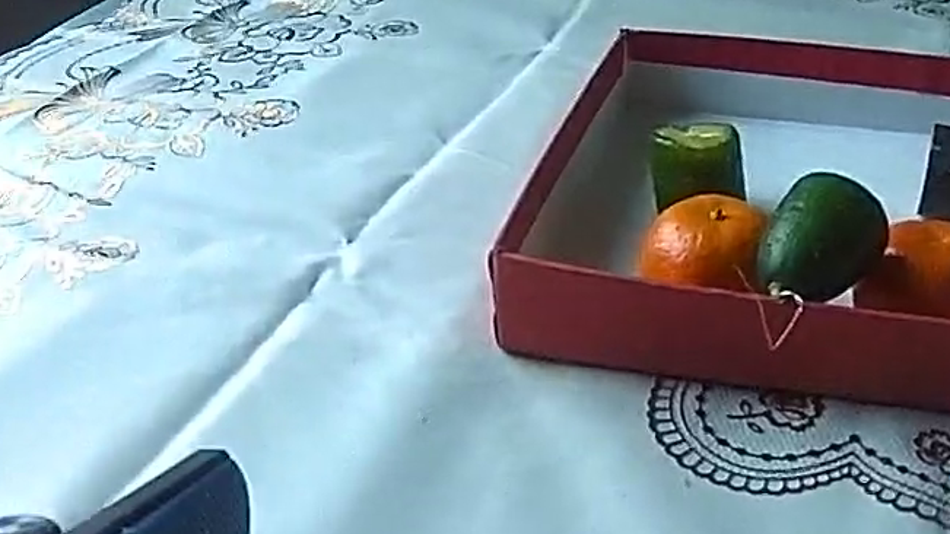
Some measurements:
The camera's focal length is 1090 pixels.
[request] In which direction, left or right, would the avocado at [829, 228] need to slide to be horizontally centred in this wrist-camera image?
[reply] left
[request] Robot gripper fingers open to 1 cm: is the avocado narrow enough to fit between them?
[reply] no
